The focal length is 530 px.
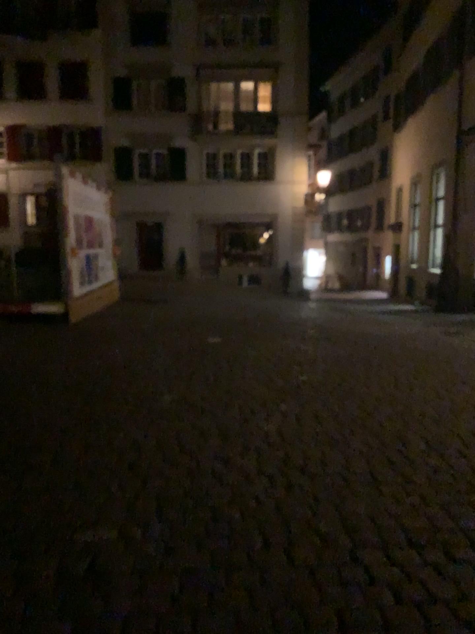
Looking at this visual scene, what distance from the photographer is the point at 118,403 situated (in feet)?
14.5

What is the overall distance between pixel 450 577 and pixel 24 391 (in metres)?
3.64

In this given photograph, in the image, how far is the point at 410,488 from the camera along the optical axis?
120 inches

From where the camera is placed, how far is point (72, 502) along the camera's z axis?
9.14ft

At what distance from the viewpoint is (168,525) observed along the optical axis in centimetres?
262

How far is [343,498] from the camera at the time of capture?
2926 mm

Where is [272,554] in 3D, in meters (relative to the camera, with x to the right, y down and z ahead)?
(0.16, 1.09, 2.38)

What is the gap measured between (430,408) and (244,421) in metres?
1.60

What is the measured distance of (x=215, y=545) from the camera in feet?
8.04

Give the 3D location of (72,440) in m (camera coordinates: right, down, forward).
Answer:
(-1.11, 0.88, 3.61)

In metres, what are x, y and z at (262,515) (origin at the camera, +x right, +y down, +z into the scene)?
(0.13, 1.04, 2.72)

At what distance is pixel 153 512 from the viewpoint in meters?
2.73

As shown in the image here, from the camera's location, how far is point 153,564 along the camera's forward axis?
89.9 inches

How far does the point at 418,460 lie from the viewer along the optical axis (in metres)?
3.44

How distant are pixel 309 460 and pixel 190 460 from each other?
2.48 ft
